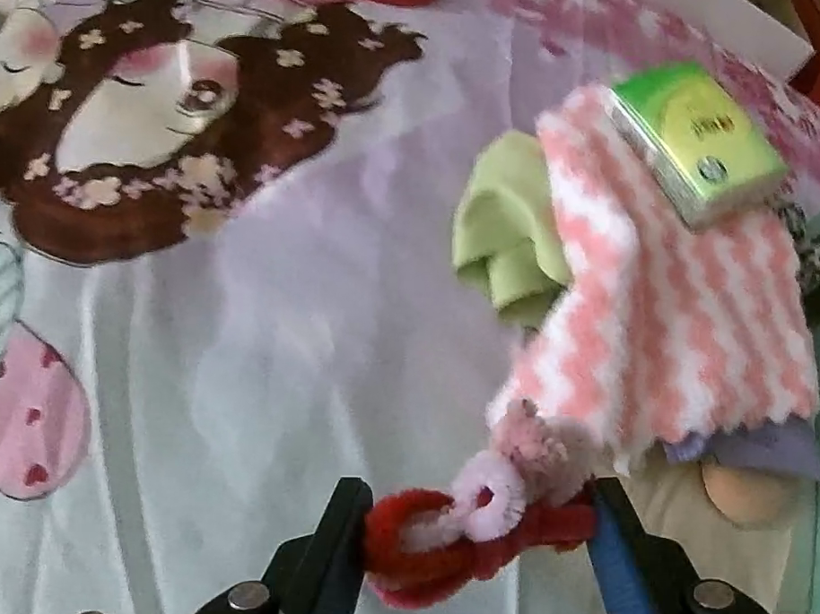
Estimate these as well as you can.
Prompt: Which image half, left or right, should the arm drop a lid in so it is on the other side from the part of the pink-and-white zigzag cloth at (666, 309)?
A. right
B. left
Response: B

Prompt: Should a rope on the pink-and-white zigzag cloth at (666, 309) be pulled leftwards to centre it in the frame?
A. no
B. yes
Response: B

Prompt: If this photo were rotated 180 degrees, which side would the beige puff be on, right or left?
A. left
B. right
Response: A

